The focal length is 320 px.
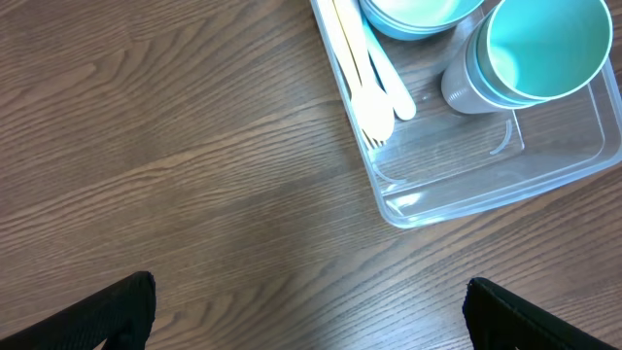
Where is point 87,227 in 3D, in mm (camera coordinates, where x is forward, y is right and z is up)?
(339, -244, -55)

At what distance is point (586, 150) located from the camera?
0.788ft

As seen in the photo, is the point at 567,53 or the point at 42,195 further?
the point at 42,195

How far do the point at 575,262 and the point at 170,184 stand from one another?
43.0 centimetres

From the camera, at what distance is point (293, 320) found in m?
0.335

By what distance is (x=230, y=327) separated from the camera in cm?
33.7

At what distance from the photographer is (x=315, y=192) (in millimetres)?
329

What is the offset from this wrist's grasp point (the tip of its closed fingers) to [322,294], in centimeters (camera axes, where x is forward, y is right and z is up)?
(23.8, 1.1, -9.1)

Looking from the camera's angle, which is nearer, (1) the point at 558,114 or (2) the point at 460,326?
(1) the point at 558,114

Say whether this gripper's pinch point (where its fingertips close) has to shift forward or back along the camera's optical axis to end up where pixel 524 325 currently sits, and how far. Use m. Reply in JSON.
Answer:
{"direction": "back", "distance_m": 0.027}

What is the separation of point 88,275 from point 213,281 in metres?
0.138

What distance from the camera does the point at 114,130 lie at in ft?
1.098

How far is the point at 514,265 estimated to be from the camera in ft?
1.065

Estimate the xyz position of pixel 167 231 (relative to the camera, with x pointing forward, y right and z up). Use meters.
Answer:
(0.336, -0.155, -0.060)

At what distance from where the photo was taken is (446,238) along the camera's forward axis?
326 mm

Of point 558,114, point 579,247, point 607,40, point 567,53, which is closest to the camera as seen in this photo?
point 607,40

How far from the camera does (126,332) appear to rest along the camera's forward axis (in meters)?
0.082

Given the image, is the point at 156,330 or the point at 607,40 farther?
the point at 156,330

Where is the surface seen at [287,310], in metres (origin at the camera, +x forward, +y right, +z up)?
(0.335, -0.027, -0.143)

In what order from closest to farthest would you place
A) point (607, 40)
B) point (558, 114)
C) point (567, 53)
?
point (607, 40), point (567, 53), point (558, 114)

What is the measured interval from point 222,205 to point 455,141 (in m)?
0.251

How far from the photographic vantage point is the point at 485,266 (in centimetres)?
32.6

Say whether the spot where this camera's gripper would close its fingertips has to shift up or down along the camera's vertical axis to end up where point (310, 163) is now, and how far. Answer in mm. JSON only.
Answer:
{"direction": "up", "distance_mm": 46}

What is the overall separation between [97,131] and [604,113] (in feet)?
1.488

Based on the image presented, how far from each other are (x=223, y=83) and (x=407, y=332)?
1.071ft

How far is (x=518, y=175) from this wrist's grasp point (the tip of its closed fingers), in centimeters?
23.8

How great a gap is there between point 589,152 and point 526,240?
0.399 feet
